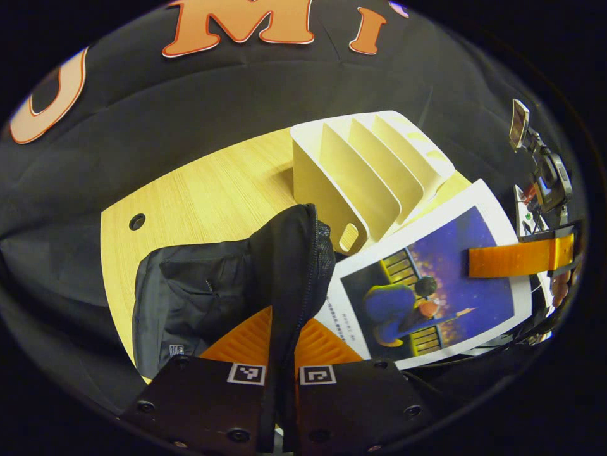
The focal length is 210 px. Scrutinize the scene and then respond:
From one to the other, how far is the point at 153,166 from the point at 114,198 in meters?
0.156

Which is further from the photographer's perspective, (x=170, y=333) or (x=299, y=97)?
(x=299, y=97)

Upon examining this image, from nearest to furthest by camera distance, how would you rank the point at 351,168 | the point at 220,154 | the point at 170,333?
1. the point at 170,333
2. the point at 351,168
3. the point at 220,154

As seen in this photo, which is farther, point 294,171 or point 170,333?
point 294,171

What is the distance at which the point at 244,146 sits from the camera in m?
0.508

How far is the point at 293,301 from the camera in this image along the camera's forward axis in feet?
0.370

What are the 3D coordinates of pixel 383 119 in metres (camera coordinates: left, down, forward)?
(-0.196, -0.286, 0.386)

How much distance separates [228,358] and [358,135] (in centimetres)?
45.5

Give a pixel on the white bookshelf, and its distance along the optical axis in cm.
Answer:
(370,171), 31.6 cm

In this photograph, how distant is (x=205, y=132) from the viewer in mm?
413

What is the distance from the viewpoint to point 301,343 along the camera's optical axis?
92 millimetres

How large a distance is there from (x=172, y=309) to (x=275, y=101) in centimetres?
57.9

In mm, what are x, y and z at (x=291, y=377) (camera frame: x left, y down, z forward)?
(2, 72, 65)

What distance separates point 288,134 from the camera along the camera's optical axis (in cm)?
54.4

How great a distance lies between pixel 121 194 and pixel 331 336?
0.590m

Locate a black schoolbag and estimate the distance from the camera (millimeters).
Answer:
(206, 291), 270 millimeters

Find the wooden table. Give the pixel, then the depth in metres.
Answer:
(192,196), 0.412 metres

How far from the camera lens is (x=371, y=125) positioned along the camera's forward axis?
41.0 cm

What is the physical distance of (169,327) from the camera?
22.0cm

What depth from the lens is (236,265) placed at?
0.294 meters
